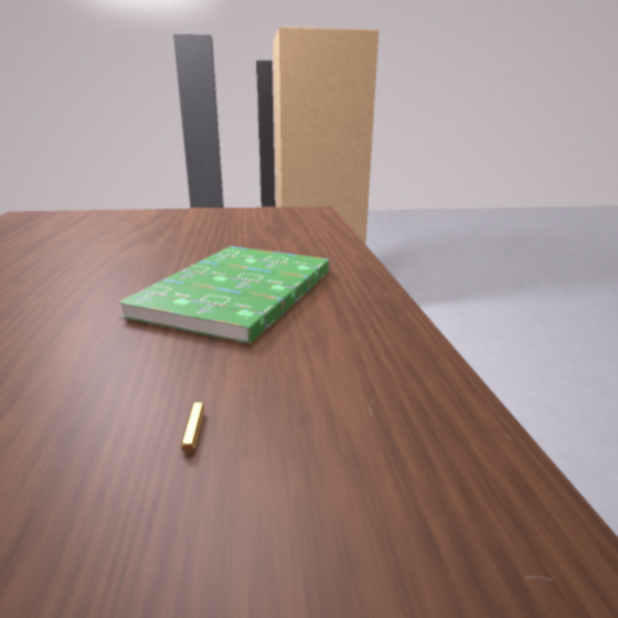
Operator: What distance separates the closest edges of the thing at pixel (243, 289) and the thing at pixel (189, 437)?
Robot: 0.096m
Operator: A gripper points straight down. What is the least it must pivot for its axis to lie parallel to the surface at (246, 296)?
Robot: 90 deg
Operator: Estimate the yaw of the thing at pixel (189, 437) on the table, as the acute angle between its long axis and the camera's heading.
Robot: 3 deg
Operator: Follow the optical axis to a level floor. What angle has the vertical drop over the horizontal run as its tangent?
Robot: 24 deg
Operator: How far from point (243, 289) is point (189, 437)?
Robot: 0.213m
